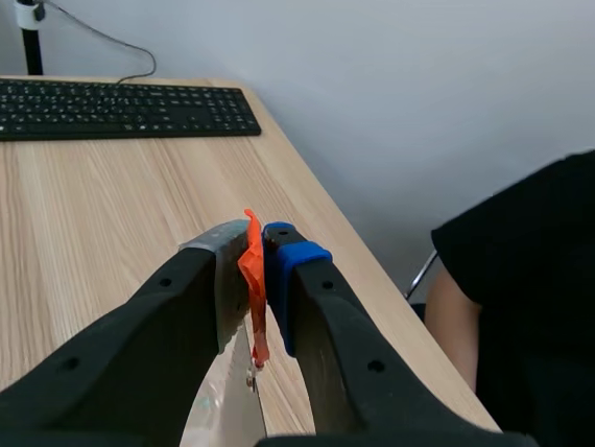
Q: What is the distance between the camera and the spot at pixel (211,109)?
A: about 66.5 centimetres
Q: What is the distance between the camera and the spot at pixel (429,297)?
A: about 67.2 centimetres
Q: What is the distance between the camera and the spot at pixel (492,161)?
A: about 77.2 centimetres
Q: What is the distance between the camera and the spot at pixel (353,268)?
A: about 54.9 centimetres
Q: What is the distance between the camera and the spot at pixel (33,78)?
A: about 57.4 centimetres
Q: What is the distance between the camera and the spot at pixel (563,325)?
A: about 53.3 centimetres
